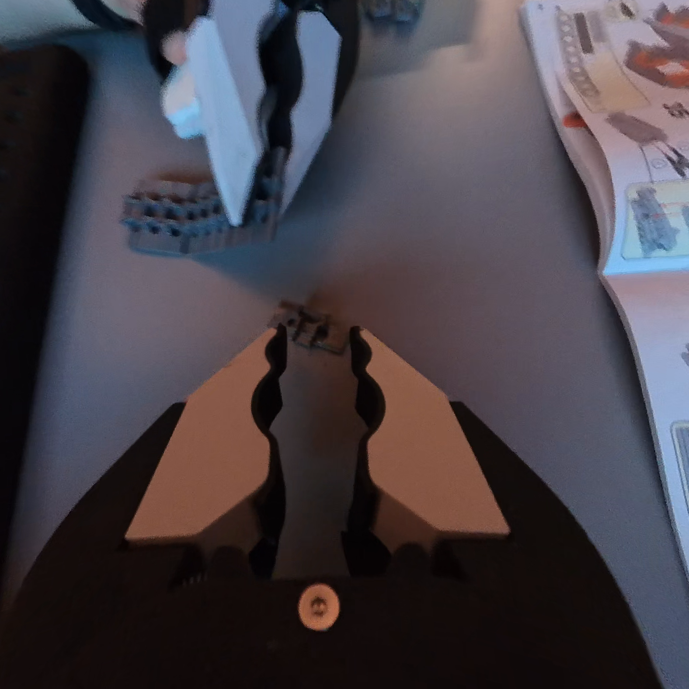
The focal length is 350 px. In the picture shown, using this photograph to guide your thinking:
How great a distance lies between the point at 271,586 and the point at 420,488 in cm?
3.4

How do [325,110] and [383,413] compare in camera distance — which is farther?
[325,110]

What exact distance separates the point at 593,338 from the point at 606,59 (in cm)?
16.1

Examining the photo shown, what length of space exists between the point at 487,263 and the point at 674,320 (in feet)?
0.245

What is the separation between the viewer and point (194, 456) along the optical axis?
0.076 m

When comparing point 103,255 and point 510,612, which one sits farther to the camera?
point 103,255

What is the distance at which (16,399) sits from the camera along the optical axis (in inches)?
6.23

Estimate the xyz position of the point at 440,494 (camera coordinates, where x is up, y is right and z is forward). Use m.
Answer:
(-0.030, 0.019, 0.070)

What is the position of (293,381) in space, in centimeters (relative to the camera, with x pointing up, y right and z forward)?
(-1.8, -2.4, 16.1)

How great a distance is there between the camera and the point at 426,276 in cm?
17.4

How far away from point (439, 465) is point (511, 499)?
0.014 m

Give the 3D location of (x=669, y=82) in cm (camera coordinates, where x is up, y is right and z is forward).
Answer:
(12.7, 15.8, 18.9)

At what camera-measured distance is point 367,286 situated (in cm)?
17.4

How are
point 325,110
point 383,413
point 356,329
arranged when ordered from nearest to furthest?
1. point 383,413
2. point 356,329
3. point 325,110

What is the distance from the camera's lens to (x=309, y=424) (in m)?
0.154

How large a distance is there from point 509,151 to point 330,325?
133 millimetres

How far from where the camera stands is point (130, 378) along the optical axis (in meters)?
0.166

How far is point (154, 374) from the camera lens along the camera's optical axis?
166 millimetres

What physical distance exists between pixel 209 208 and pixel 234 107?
52mm

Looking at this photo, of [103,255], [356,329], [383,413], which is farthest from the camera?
[103,255]

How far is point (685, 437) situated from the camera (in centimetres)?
13.8

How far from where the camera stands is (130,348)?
17.2cm
